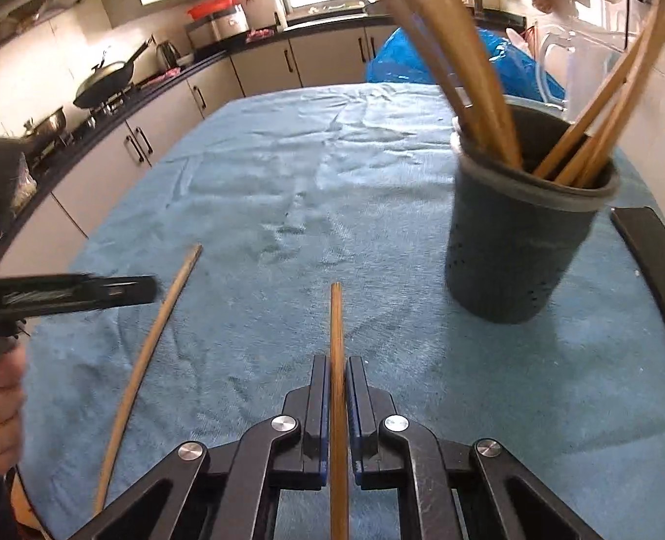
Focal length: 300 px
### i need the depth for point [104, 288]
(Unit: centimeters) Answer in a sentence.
The distance between the lens and point [104, 288] is 13.4 cm.

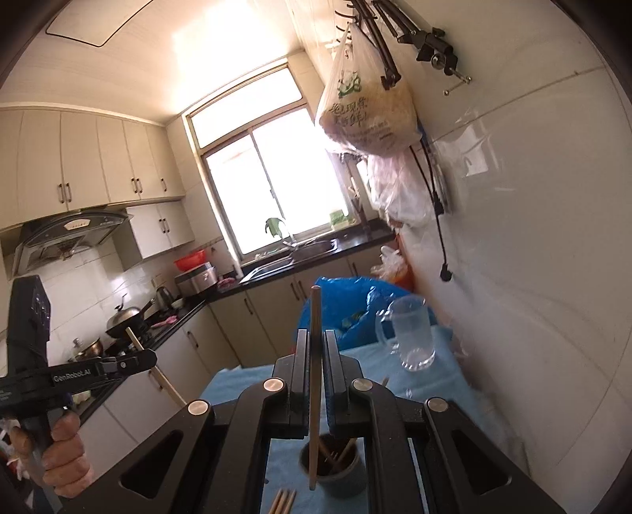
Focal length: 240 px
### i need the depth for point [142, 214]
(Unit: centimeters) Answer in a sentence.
The distance between the lens and point [142, 214] is 153.3 cm.

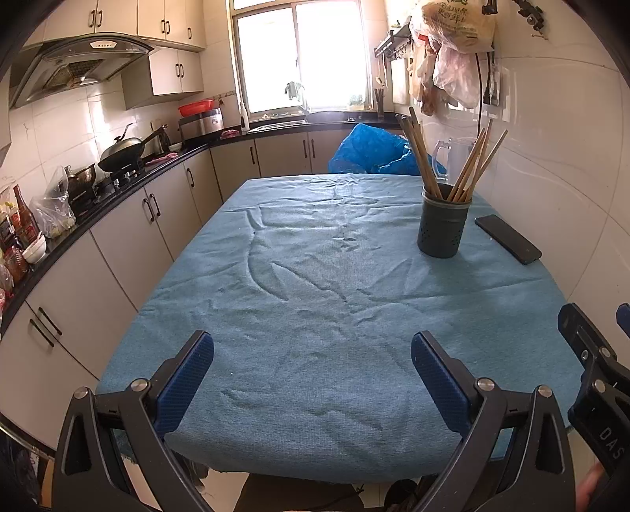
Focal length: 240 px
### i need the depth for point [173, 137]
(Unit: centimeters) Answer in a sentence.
The distance between the lens and point [173, 137] is 166.4 cm.

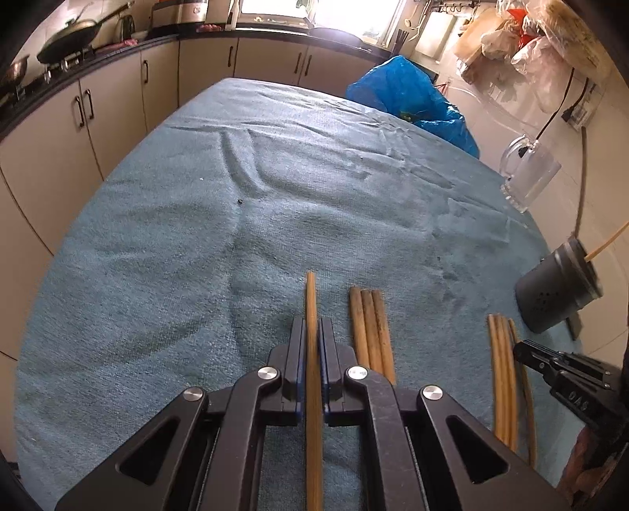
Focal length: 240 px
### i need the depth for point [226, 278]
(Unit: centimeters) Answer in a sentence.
The distance between the lens and point [226, 278] is 13.3 cm.

